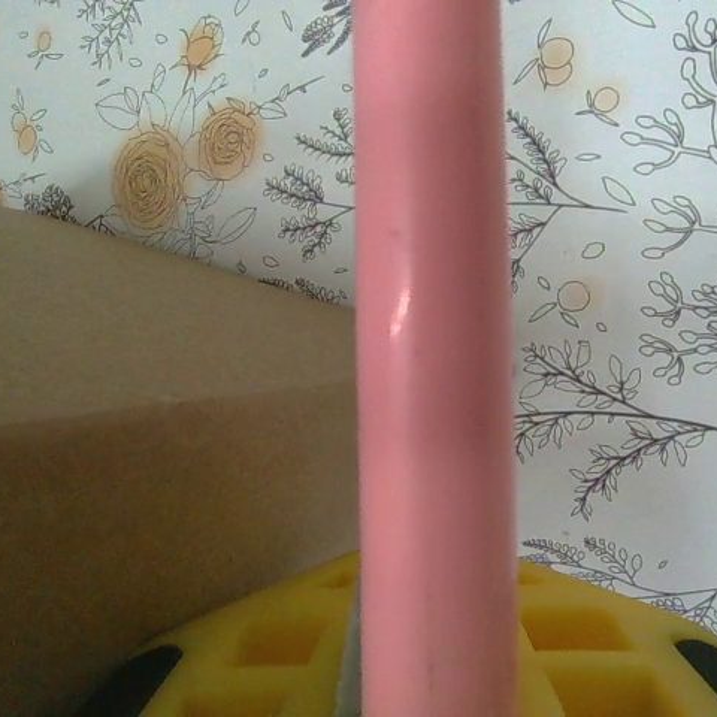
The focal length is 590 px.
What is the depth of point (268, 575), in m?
0.09
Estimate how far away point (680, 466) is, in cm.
15.8
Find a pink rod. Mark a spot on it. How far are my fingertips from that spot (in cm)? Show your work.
Where the fingertips would meet: at (427, 580), depth ≈ 9.3 cm
Pink rod: at (439, 608), depth ≈ 4.5 cm
Ahead = object depth - fingertip depth = 4.5 - 9.3 = -4.8 cm
Right of the fingertips ≈ 0.0 cm
Down from the fingertips ≈ -1.6 cm
Distance = sqrt(ahead^2 + right^2 + down^2) = sqrt((-4.8)^2 + 0.0^2 + (-1.6)^2) = 5.1 cm
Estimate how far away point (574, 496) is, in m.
0.17
